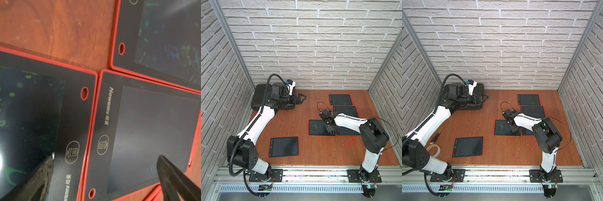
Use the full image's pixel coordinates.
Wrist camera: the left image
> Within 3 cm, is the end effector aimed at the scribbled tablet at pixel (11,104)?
Nope
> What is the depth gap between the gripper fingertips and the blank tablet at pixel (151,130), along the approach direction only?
60 mm
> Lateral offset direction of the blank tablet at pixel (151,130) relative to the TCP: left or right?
Right
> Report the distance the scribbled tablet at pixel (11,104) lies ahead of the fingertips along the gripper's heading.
6 mm
